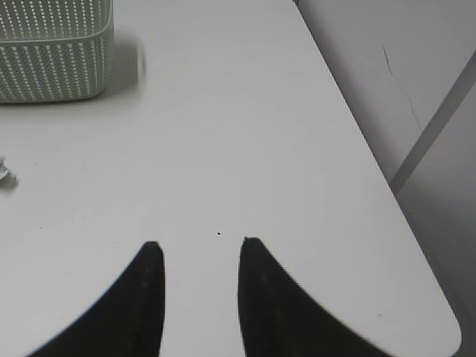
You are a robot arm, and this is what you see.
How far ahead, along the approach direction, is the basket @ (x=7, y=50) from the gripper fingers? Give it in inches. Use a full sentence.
Along the tool axis, the basket @ (x=7, y=50) sits beyond the tool tip by 13.6 in.
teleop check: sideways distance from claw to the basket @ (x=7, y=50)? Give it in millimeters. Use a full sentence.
The sideways correction needed to align the end effector with the basket @ (x=7, y=50) is 193 mm left.
